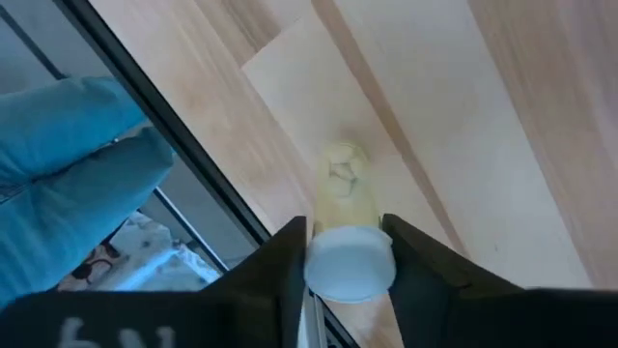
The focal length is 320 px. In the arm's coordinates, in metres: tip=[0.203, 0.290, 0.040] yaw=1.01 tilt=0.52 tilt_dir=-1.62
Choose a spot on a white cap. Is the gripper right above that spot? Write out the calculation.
White cap: at (351, 260)
Spot straight below the gripper: (343, 229)
Gap right in the picture ~ 0.009 m
Gap up in the picture ~ 0.009 m (measured parallel to the ground, though from here the point appears below the landing spot)
Picture right, in the arm's axes = (cos(yaw), sin(yaw)) = (cos(1.01), sin(1.01)) = (0.532, 0.847)
Picture up, in the arm's axes = (-sin(yaw), cos(yaw)) = (-0.847, 0.532)
Move = gap right * picture right + gap up * picture up = 0.009 * (0.532, 0.847) + 0.009 * (-0.847, 0.532) = (-0.003, 0.012) m
Goal = tip + move = (0.203, 0.290) + (-0.003, 0.012) = (0.200, 0.302) m
Distance to move = sqrt((-0.003)**2 + 0.012**2) = 0.012 m
Lined up (within 0.02 m)? 0.012 < 0.02, so yes
